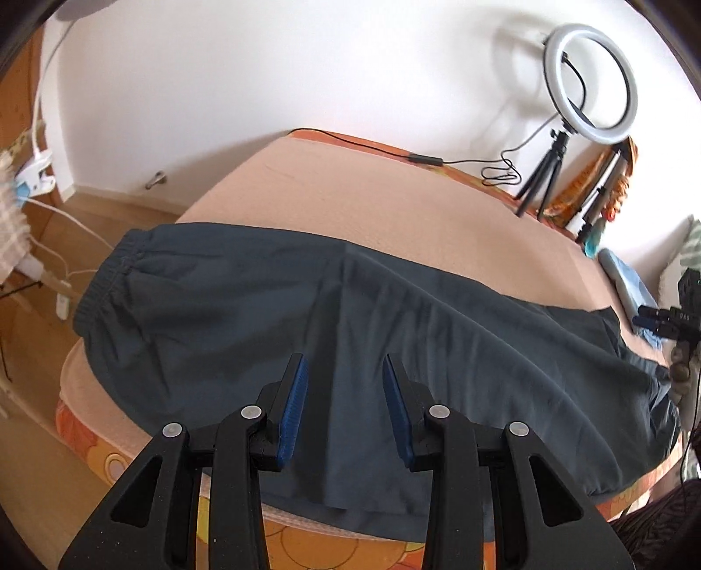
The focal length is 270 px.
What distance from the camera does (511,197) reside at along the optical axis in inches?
18.72

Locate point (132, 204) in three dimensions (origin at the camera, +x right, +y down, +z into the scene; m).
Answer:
(-0.770, -0.318, 0.712)

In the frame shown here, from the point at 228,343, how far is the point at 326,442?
3.42 inches

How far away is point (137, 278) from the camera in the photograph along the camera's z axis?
17.0cm

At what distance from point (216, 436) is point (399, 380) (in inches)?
2.50

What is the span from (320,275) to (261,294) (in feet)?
0.165

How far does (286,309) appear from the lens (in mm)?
187

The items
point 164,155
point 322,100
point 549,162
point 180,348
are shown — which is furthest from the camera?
point 164,155

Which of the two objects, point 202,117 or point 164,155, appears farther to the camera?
point 164,155

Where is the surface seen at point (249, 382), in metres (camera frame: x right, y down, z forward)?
(-0.059, 0.054, 0.151)

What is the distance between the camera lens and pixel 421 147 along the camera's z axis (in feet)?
1.606

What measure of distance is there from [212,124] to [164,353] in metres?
0.605

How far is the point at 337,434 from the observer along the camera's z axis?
0.141 meters

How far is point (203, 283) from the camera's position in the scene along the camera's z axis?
183 mm

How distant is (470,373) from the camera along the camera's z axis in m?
0.184

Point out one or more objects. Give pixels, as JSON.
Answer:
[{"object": "tripod", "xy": [558, 144]}]

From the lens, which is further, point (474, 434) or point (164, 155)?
point (164, 155)

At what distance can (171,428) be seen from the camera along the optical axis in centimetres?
6.2
